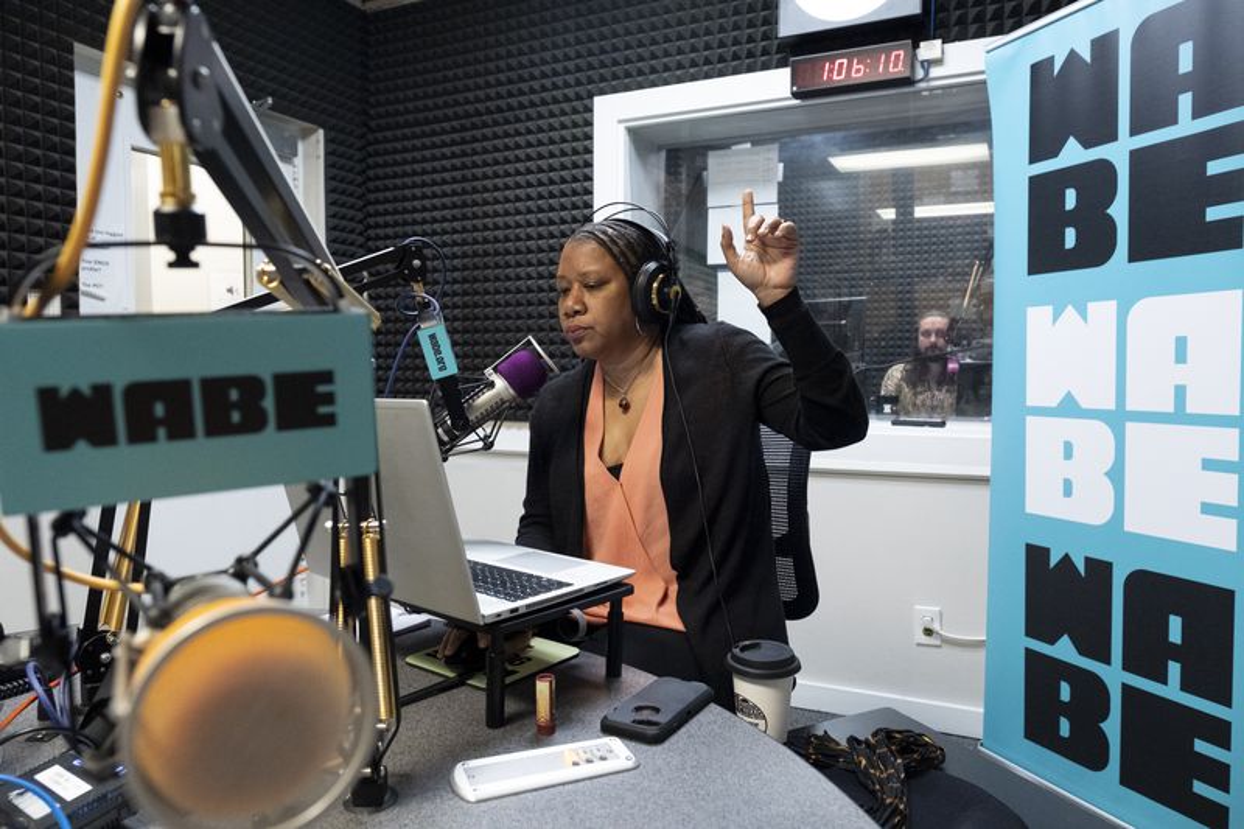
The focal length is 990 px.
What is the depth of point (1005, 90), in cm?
194.3
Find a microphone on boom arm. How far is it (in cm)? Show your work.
Pixel: (495, 398)
Opposite edges: (440, 454), (543, 349)
Span in pixels = sqrt((543 - 440)^2 + (454 - 349)^2) = 147 px
Actual span: about 21.2 cm
Distance = focal length * actual span / span in pixels = 990 * 21.2 / 147 = 142.8 cm
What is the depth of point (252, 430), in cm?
65.1
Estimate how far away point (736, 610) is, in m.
1.73
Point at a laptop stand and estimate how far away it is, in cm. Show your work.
Pixel: (526, 622)
Opposite edges: (401, 706), (632, 591)
Span in pixels = sqrt((632 - 401)^2 + (706 - 591)^2) = 258 px
Actual span: about 30.3 cm
Distance = focal length * actual span / span in pixels = 990 * 30.3 / 258 = 116.3 cm
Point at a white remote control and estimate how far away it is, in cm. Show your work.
Pixel: (540, 767)
Opposite edges: (453, 783), (633, 755)
Span in pixels = sqrt((633 - 453)^2 + (783 - 755)^2) = 182 px
Actual span: about 19.5 cm
Distance = focal length * actual span / span in pixels = 990 * 19.5 / 182 = 106.1 cm
